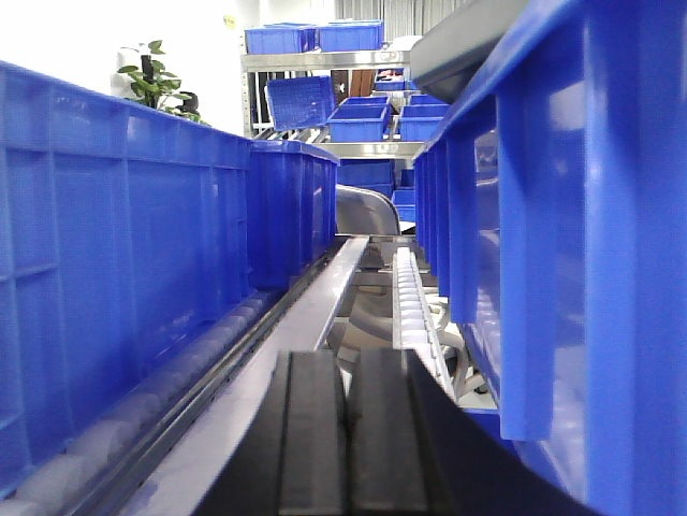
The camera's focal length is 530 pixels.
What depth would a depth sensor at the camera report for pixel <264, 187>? approx. 0.612 m
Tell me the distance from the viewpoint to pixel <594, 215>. approx. 0.124 m
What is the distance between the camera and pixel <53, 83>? approx. 0.224 m
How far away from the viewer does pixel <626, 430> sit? approx. 0.133 m
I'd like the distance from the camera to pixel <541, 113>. approx. 0.185 m
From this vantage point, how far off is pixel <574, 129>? approx. 0.157 m
